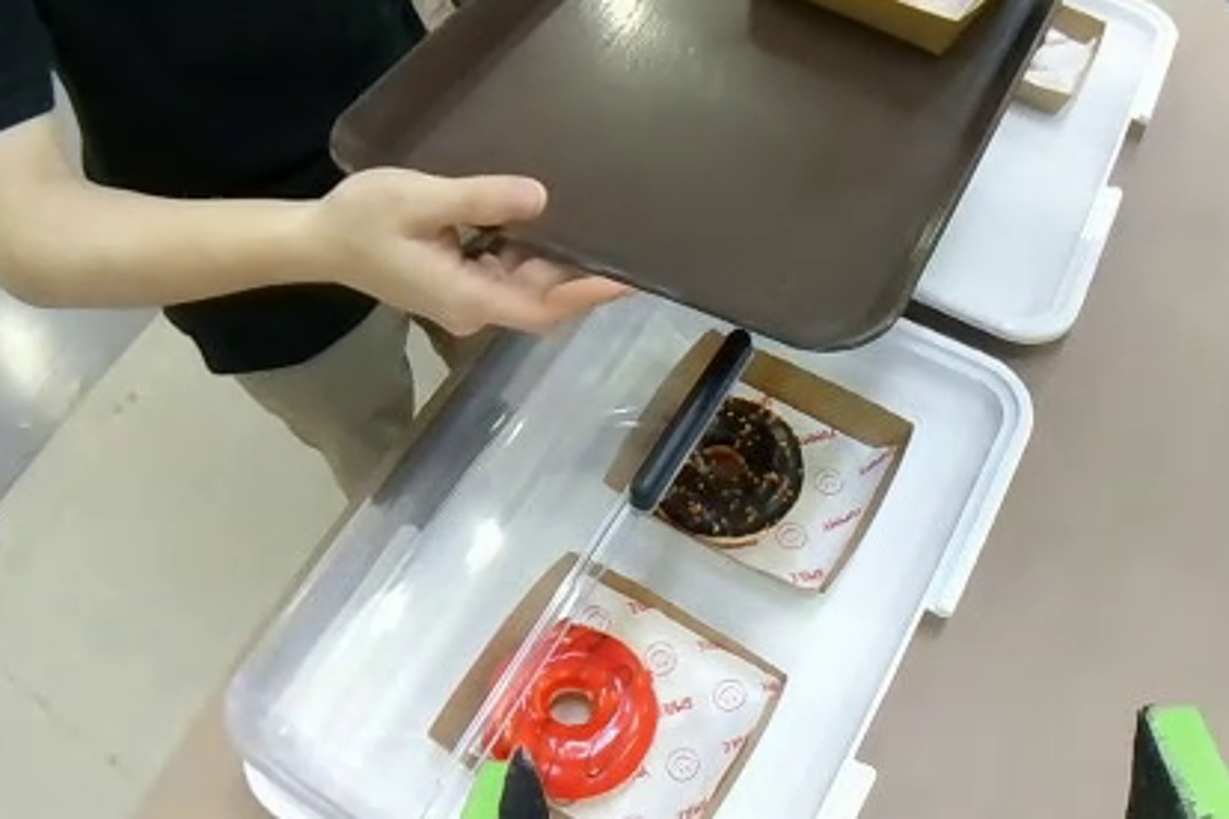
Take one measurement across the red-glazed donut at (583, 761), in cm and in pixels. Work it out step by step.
Real size ≈ 7.2 cm
Opposite edges: (530, 689), (645, 755)
Size in pixels = √((645 − 530)² + (755 − 689)²) = 133 px
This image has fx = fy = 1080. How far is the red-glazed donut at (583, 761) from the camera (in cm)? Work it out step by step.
Depth = focal length × real size ÷ size in pixels = 1080 × 7.2 ÷ 133 = 58.5 cm
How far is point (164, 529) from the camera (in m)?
1.58
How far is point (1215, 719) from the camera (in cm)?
63.0
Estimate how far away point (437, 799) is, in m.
0.54
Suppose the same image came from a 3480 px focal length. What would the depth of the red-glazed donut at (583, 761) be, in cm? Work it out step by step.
Depth = focal length × real size ÷ size in pixels = 3480 × 7.2 ÷ 133 = 188.4 cm
